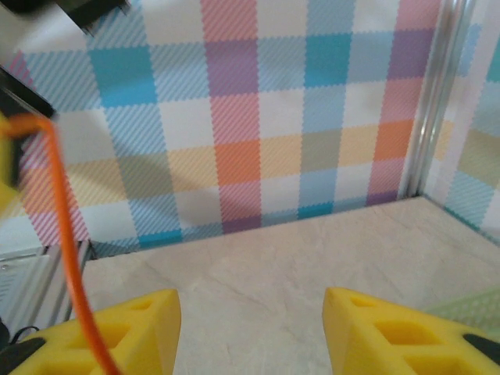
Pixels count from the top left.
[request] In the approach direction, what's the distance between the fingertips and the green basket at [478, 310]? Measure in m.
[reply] about 0.188 m
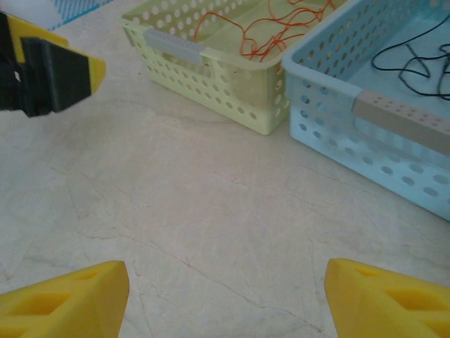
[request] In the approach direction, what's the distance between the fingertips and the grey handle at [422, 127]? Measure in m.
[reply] about 0.074 m
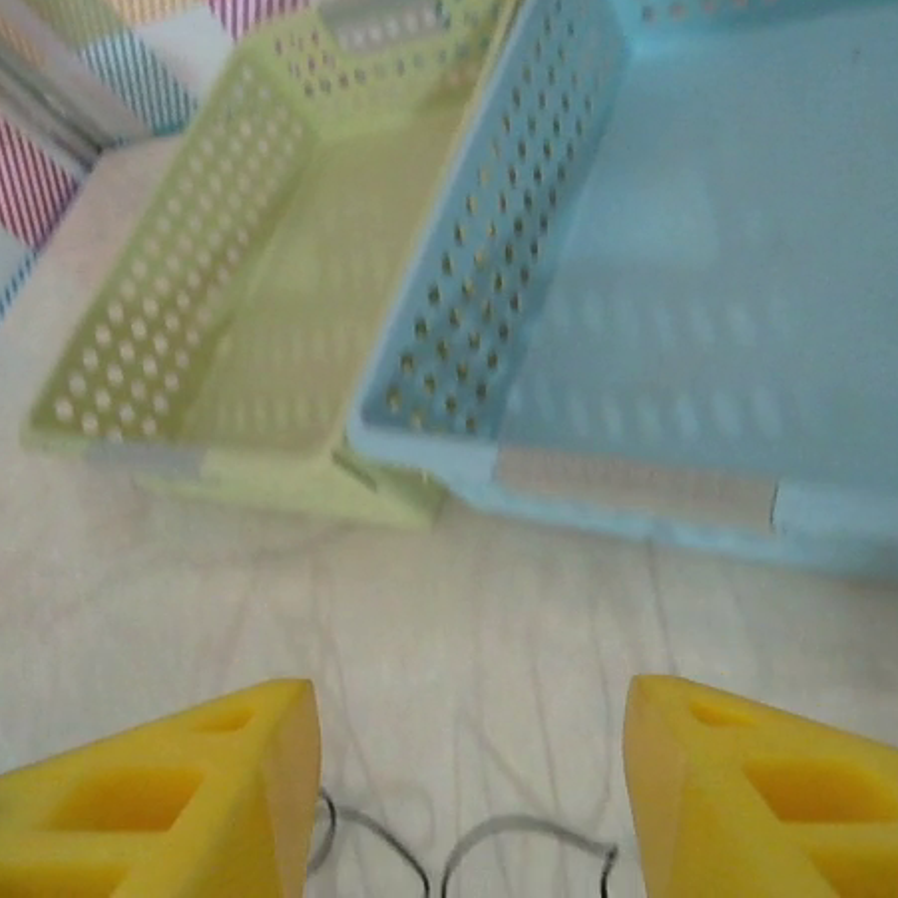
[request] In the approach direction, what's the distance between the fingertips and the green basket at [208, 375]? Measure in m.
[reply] about 0.358 m
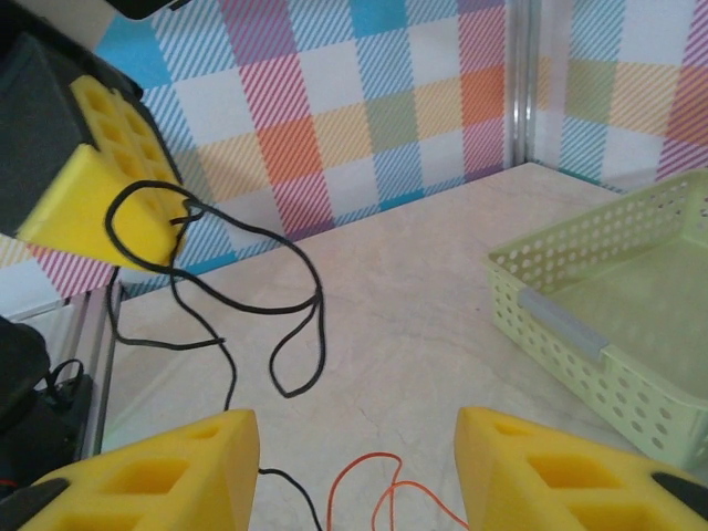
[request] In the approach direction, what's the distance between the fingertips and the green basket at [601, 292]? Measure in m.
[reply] about 0.320 m
